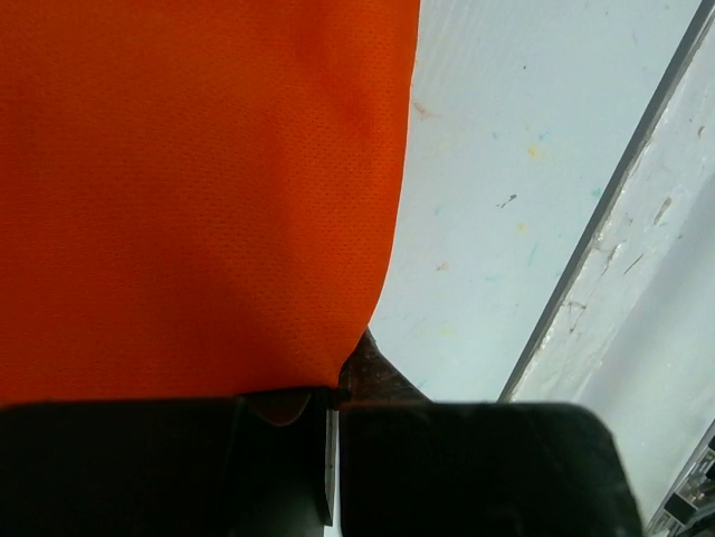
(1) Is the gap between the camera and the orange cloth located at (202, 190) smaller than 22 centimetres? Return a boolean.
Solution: true
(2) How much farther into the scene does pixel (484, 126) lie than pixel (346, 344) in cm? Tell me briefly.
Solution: 7.7 centimetres farther.
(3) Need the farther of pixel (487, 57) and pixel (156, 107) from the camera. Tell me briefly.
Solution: Pixel (487, 57) lies farther out.
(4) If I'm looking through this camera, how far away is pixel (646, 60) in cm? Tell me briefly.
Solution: That's 21.3 centimetres.
